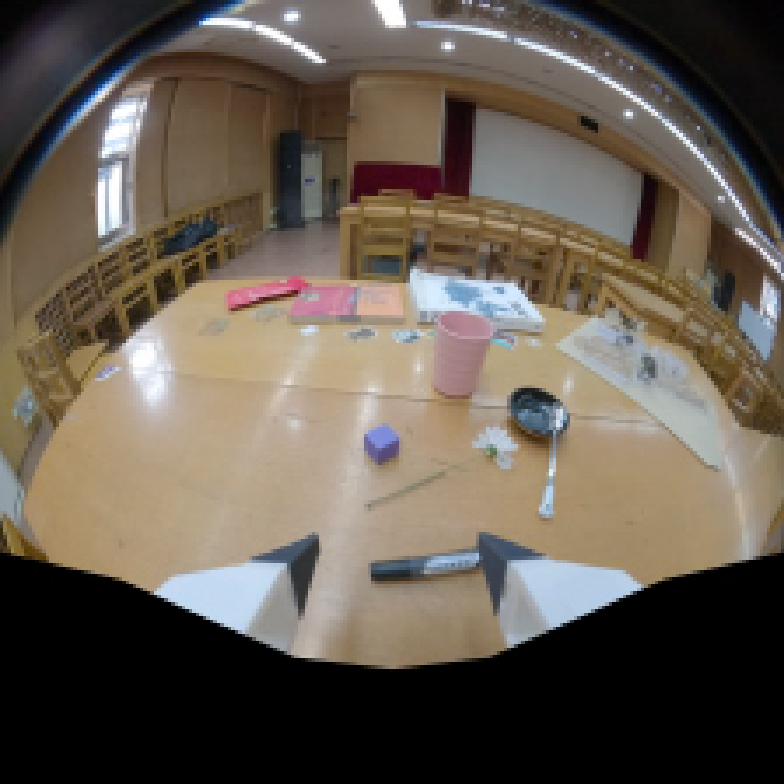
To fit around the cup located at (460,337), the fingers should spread 6.5 centimeters.
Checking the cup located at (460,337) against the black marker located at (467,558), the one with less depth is the black marker.
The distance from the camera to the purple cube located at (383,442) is 33.0 centimeters.
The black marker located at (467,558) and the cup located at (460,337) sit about 25.4 centimeters from each other.
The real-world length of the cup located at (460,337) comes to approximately 11.5 centimeters.
